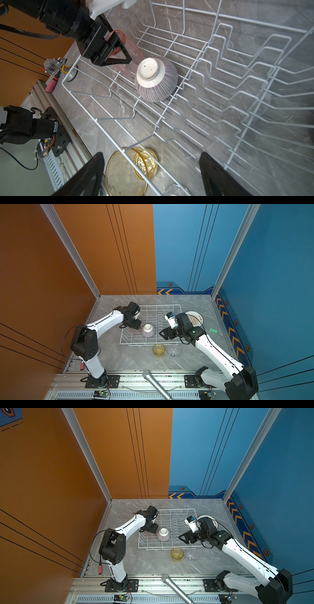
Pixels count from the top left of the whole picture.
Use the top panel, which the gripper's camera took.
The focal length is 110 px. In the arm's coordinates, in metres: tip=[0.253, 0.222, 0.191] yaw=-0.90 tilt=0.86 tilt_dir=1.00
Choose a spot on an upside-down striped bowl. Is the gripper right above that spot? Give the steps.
Upside-down striped bowl: pixel (156, 79)
Spot straight below the gripper: (178, 144)
Error right in the image ≈ -0.030 m
Error up in the image ≈ 0.125 m
Image right, in the arm's axes = (cos(yaw), sin(yaw)) = (cos(-0.90), sin(-0.90)) = (0.622, -0.783)
Image up, in the arm's axes = (-sin(yaw), cos(yaw)) = (0.783, 0.622)
Move = error right · image right + error up · image up = -0.030 · (0.622, -0.783) + 0.125 · (0.783, 0.622) = (0.079, 0.101) m
New position = tip + move = (0.253, 0.222) + (0.079, 0.101) = (0.332, 0.323) m
Length of the move = √(0.079² + 0.101²) = 0.128 m
Lined up (within 0.02 m)? 0.128 ≥ 0.02, so no
